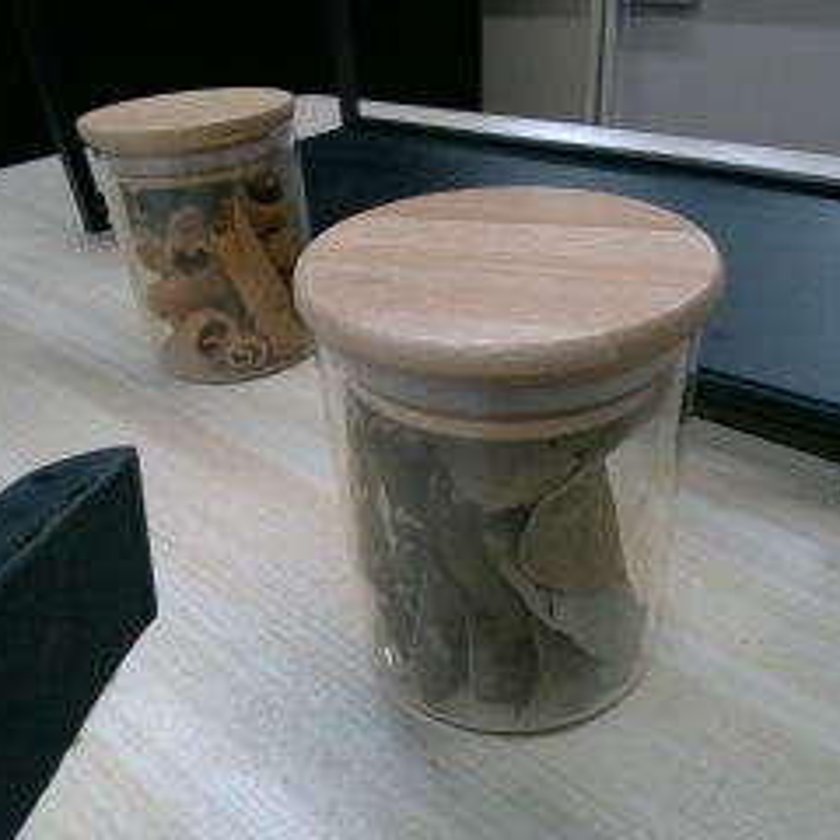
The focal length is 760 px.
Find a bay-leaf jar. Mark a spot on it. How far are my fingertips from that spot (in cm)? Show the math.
Where the fingertips would meet: at (501, 481), depth: about 11.2 cm
Bay-leaf jar: at (505, 460), depth: about 11.1 cm
Ahead = object depth - fingertip depth = 11.1 - 11.2 = -0.1 cm
Right of the fingertips: about 0.1 cm
Down from the fingertips: about -0.3 cm
Straight-line distance = sqrt(ahead^2 + right^2 + down^2) = sqrt((-0.1)^2 + 0.1^2 + (-0.3)^2) = 0.3 cm
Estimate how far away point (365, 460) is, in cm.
12.3
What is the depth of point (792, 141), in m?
1.55
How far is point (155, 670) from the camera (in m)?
0.16
